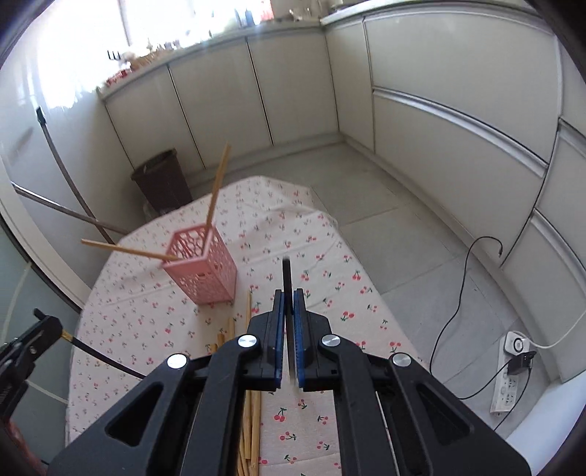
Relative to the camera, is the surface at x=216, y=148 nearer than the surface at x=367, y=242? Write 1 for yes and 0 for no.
0
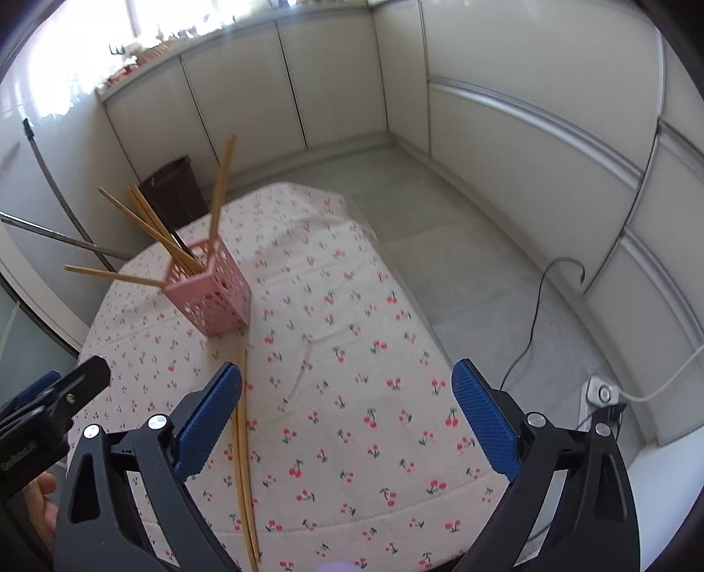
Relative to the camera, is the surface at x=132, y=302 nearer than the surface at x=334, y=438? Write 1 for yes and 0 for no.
0
